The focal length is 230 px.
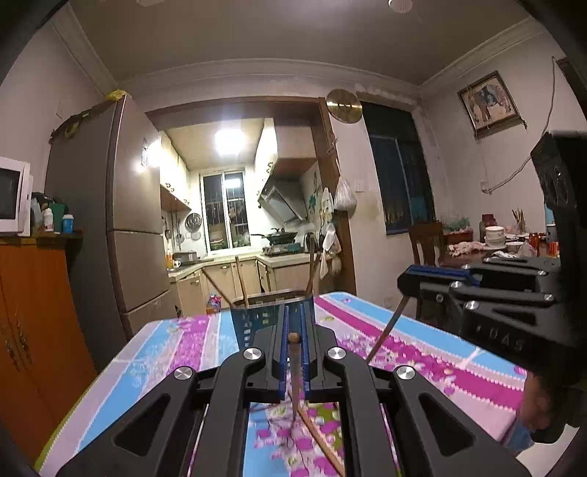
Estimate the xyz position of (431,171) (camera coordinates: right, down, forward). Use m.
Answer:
(1.524, -0.851, 2.024)

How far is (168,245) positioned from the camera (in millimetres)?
2989

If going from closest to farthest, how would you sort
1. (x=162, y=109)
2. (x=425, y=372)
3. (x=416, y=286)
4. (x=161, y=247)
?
(x=416, y=286)
(x=425, y=372)
(x=161, y=247)
(x=162, y=109)

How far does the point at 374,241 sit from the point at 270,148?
1327 millimetres

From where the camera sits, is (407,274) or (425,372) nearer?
(407,274)

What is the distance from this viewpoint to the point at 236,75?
1.443 meters

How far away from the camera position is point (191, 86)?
1.361 meters

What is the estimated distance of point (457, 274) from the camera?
0.383 feet

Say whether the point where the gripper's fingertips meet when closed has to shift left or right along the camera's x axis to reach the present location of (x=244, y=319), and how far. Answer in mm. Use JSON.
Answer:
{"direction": "left", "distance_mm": 79}

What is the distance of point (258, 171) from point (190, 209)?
127.3 cm

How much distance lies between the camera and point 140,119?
88.0cm

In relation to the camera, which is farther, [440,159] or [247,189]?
[247,189]

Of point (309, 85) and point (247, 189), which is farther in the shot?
point (247, 189)

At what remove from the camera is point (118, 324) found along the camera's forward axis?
0.720 metres

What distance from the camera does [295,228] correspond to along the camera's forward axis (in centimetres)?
289.8

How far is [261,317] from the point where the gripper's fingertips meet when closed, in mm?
244

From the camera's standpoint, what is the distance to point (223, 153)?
9.938ft

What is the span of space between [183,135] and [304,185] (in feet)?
5.179

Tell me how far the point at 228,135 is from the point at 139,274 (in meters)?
2.218

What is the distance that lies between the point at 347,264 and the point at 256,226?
7.608ft

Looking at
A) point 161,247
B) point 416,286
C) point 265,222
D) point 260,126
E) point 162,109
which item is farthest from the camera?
point 265,222

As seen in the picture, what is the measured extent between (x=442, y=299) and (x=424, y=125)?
273.6 cm

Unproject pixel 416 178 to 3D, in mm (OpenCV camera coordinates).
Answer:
(1289, -734, 2006)

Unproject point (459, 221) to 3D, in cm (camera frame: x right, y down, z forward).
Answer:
(157.5, -26.8, 170.2)

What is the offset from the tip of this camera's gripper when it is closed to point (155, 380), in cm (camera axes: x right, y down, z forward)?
(-27.4, 22.6, 20.2)

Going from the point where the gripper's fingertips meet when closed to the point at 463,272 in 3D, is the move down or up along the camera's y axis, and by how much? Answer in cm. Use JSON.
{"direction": "up", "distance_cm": 2.0}

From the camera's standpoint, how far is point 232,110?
1549mm
